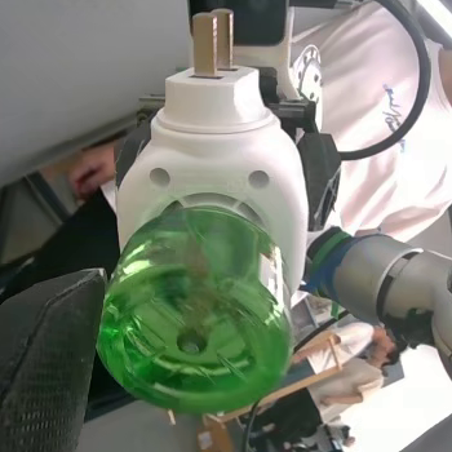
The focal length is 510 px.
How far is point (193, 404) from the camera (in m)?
0.104
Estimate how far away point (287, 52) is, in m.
0.214
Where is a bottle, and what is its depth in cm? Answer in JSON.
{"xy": [198, 319], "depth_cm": 10.1}
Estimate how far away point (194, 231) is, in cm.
10.9
